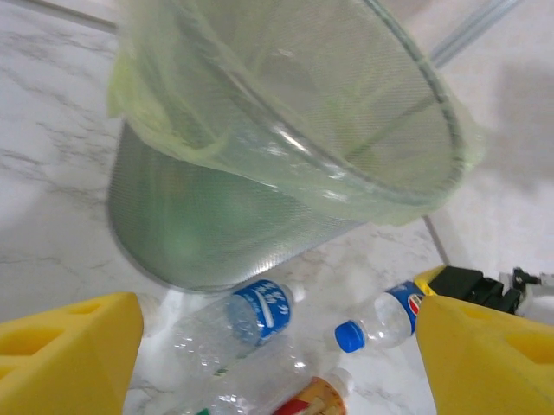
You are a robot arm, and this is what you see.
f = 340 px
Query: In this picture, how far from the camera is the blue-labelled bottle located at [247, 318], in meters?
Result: 0.357 m
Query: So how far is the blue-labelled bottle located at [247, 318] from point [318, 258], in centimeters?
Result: 19.6 cm
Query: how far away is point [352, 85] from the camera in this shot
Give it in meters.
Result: 0.363 m
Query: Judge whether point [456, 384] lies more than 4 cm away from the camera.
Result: yes
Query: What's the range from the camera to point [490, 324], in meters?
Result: 0.073 m
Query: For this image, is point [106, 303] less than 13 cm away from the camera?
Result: yes
